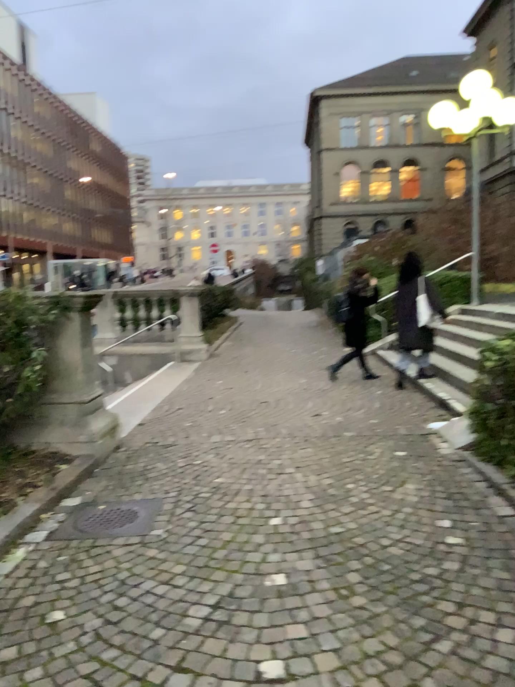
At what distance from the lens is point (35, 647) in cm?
230

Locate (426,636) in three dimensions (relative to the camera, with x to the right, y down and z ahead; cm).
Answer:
(68, 119, 223)

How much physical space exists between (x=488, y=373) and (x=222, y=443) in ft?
7.57

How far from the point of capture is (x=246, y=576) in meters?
2.78

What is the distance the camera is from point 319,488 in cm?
392

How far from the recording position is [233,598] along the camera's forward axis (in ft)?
8.50

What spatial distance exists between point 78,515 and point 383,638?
7.13 feet

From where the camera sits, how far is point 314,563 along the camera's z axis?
2.87 m

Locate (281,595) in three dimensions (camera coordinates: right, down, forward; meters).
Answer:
(0.12, 1.20, 2.59)

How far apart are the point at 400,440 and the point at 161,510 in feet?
7.64

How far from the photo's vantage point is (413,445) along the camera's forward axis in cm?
480

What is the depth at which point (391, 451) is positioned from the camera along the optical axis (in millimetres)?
4680

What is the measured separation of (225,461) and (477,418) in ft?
6.61

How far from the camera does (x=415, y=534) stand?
313 centimetres

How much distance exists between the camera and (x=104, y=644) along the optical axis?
2277 millimetres

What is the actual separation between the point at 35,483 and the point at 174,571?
1.82 metres

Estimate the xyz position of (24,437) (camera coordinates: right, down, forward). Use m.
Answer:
(-1.97, 0.86, 4.76)
